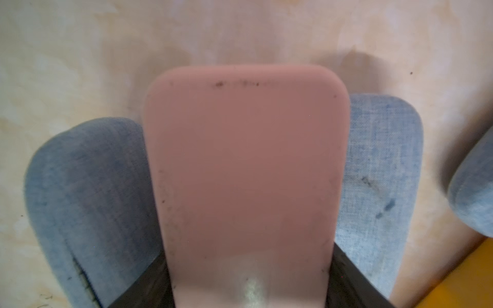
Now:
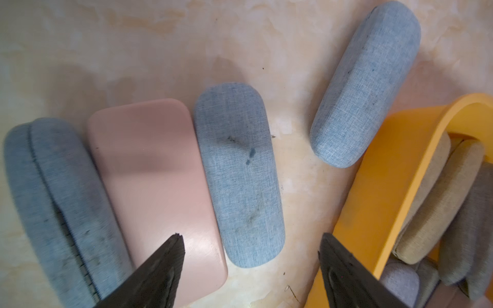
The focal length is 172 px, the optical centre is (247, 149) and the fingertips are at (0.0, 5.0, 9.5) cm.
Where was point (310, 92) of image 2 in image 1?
[466, 118]
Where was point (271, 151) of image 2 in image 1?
[413, 206]
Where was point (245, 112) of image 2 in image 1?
[399, 147]
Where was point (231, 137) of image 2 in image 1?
[368, 178]
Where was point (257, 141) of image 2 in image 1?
[402, 190]
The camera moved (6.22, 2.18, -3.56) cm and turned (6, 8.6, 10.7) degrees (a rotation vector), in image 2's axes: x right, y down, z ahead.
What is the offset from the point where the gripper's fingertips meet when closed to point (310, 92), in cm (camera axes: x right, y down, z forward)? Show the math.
Same point in image 1: (466, 118)
Lens distortion: small
With the camera's turn undone = (466, 118) rotated by (-6, -8.6, -10.7) degrees = (399, 108)
Disparity in x = 399 − 310 = 89 px
Pixels from centre = 399 − 247 = 152 px
Depth = (focal length × move right − pixels from centre × move ahead) ÷ disparity = (172 × 6.22 − 152 × (-3.56)) ÷ 89 = (1069.84 − (-541.12)) ÷ 89 = 1610.96 ÷ 89 = 18.1 cm
Right of the camera ≈ 6.7 cm
Down from the camera ≈ -5.6 cm
From the fingertips = (right, down, depth) − fingertips = (6.7, -5.6, 18.1) − (0.0, 5.0, 9.5) = (6.7, -10.6, 8.6) cm
Between the fingers? no
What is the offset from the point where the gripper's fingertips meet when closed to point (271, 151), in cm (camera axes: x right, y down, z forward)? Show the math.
Same point in image 1: (413, 206)
Lens distortion: small
With the camera's turn undone = (413, 206) rotated by (-6, -8.6, -10.7) degrees = (381, 191)
Disparity in x = 381 − 271 = 110 px
Pixels from centre = 381 − 247 = 134 px
Depth = (focal length × move right − pixels from centre × move ahead) ÷ disparity = (172 × 6.22 − 134 × (-3.56)) ÷ 110 = (1069.84 − (-477.04)) ÷ 110 = 1546.88 ÷ 110 = 14.1 cm
Right of the camera = (x − centre x) × depth ÷ focal length = (271 − 247) × 14.1 ÷ 172 = 2.0 cm
Down from the camera = (y − centre y) × depth ÷ focal length = (151 − 149) × 14.1 ÷ 172 = 0.2 cm
From the fingertips = (right, down, depth) − fingertips = (2.0, 0.2, 14.1) − (0.0, 5.0, 9.5) = (2.0, -4.8, 4.6) cm
Between the fingers? no
